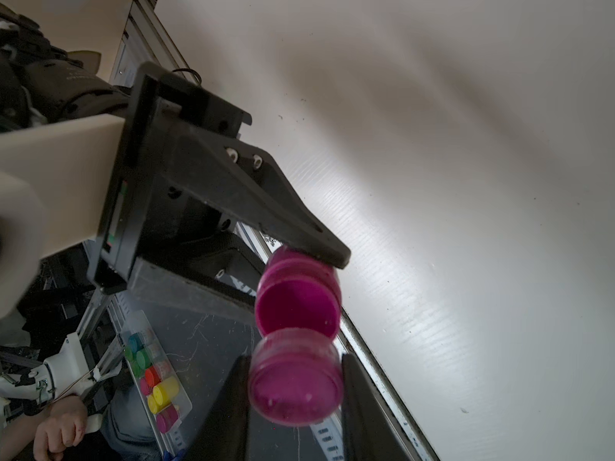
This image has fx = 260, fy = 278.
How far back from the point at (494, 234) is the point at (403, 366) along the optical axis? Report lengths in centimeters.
Estimated 4.7 centimetres.
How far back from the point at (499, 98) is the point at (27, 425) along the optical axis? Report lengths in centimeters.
Estimated 42.9 centimetres.
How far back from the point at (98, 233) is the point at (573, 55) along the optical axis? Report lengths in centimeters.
Estimated 7.2 centimetres.
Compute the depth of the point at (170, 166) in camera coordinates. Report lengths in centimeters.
Estimated at 9.6 centimetres.
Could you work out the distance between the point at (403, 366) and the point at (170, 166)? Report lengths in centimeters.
I'd say 26.9 centimetres.
